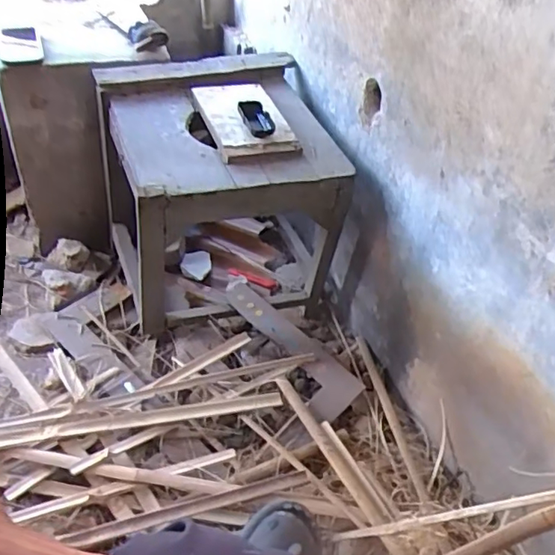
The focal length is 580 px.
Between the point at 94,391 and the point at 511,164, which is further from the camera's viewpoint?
the point at 94,391

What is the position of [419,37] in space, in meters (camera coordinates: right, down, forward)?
(0.237, -0.402, 0.974)

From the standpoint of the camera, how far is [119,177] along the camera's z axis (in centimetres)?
134.7

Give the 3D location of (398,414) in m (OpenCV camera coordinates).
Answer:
(0.257, 0.290, 1.238)

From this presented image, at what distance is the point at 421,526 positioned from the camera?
2.779 ft

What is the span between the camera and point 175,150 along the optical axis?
113.0 cm

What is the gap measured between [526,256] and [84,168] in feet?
3.273

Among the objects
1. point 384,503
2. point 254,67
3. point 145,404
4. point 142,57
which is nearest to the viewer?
point 384,503

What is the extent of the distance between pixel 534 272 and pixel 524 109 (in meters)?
0.234

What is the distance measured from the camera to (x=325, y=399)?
1214 mm

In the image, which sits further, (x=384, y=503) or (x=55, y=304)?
(x=55, y=304)

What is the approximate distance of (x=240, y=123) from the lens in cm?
116.8

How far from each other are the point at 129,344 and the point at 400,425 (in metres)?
0.610

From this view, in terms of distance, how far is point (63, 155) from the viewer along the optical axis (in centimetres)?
137.1

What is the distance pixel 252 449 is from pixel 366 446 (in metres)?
0.232

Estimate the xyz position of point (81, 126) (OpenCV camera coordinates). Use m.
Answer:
(-0.439, -0.340, 1.308)

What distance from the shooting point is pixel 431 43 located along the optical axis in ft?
3.117

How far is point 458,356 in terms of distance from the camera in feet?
3.539

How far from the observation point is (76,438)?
1066 mm

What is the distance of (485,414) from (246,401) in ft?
1.477

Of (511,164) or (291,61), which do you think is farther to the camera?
(291,61)

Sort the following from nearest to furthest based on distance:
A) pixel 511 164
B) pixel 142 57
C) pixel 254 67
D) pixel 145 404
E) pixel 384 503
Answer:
pixel 511 164, pixel 384 503, pixel 145 404, pixel 142 57, pixel 254 67

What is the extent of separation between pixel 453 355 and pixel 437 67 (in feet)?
1.687
